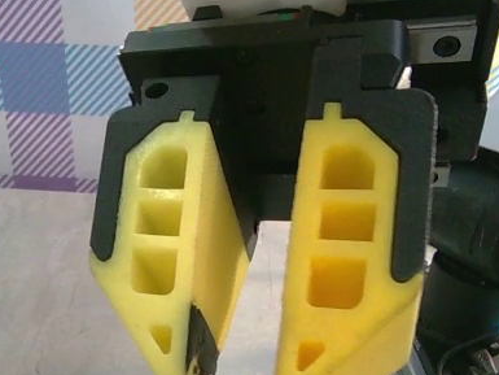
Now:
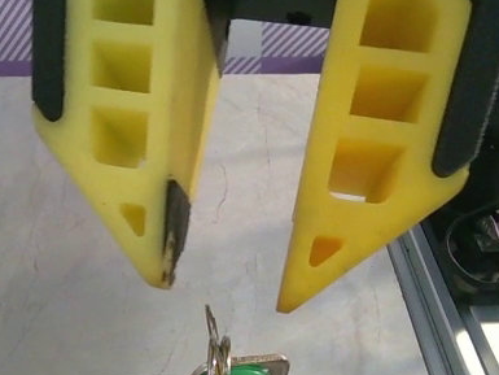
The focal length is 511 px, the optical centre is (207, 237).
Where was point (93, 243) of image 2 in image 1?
[96, 351]
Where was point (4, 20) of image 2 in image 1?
[33, 140]
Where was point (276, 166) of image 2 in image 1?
[278, 289]
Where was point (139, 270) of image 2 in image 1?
moved
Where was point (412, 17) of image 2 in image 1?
moved
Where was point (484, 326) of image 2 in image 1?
out of view
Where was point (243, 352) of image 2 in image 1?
out of view
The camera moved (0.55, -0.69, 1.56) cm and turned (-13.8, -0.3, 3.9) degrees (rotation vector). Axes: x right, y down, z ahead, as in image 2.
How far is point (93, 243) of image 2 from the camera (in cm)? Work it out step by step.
In image 1: (96, 351)
Lens distortion: small
With the camera's turn undone = (96, 351) rotated by (13.8, 0.3, -3.9) degrees = (105, 233)
Disparity in x = 105 − 93 = 12 px
Pixels from centre = 105 − 207 = -102 px
Depth = (focal length × move right − pixels from centre × move ahead) / disparity = (511 × 0.55 − (-102) × 1.56) / 12 = (281.05 − (-159.12)) / 12 = 440.17 / 12 = 36.7 cm
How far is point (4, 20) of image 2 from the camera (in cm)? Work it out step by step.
In image 1: (33, 140)
Lens distortion: small
With the camera's turn undone = (33, 140) rotated by (13.8, 0.3, -3.9) degrees = (12, 17)
Disparity in x = 12 − 4 = 8 px, too small to triangulate
Estimated depth ≈ 62.4 cm
